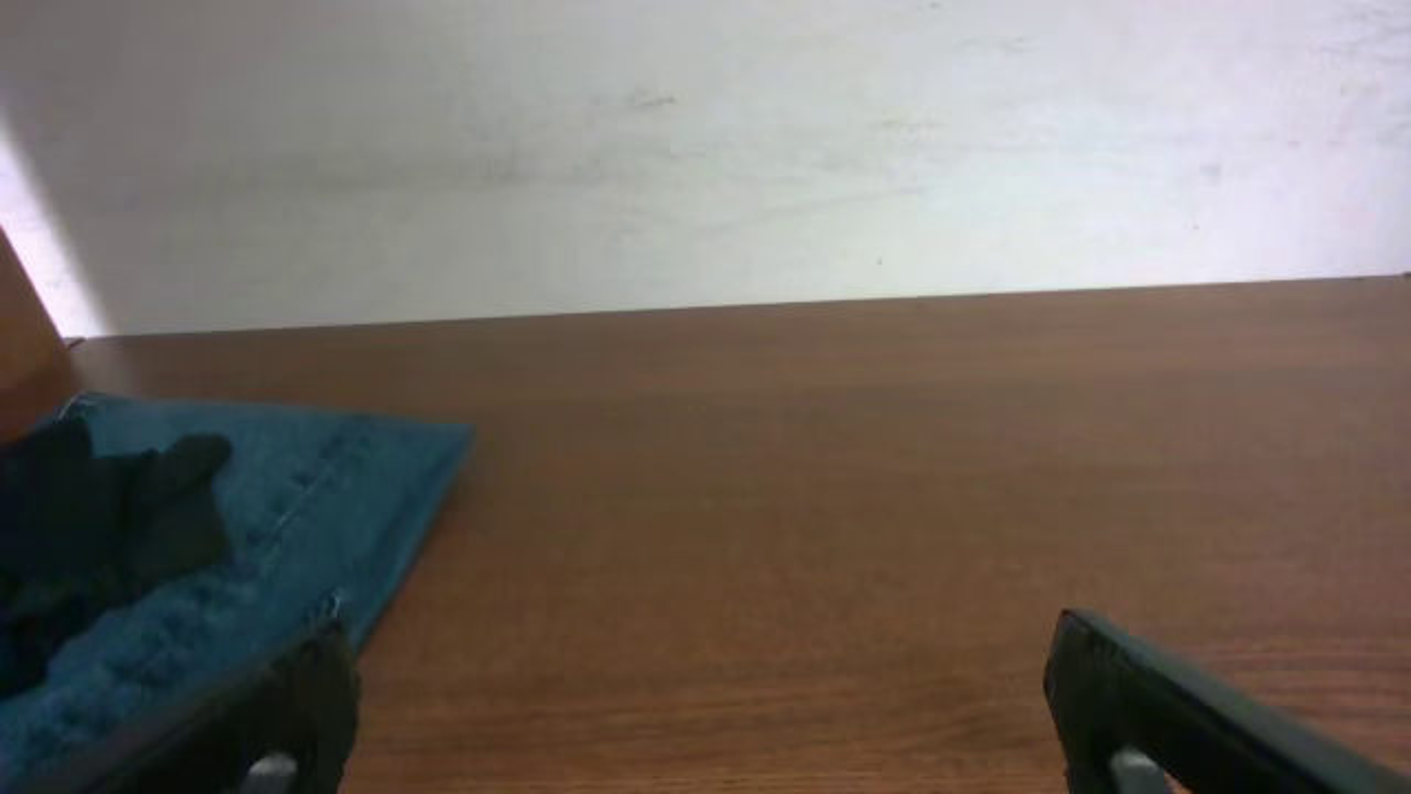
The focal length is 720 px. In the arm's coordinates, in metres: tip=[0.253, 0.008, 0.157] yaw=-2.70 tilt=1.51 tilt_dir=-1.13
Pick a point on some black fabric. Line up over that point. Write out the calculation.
Black fabric: pixel (111, 519)
Spot straight below the gripper: below the picture
Gap right in the picture ≈ -0.261 m
Gap up in the picture ≈ 0.173 m
Picture right, in the arm's axes = (cos(yaw), sin(yaw)) = (cos(-2.70), sin(-2.70)) = (-0.904, -0.427)
Picture up, in the arm's axes = (-sin(yaw), cos(yaw)) = (0.427, -0.904)
Move = gap right × picture right + gap up × picture up = -0.261 × (-0.904, -0.427) + 0.173 × (0.427, -0.904) = (0.310, -0.045) m
Target = tip + move = (0.253, 0.008) + (0.310, -0.045) = (0.563, -0.037) m
Length of the move = √(0.310² + (-0.045)²) = 0.313 m
Already lined up (within 0.02 m)? 0.313 ≥ 0.02, so no
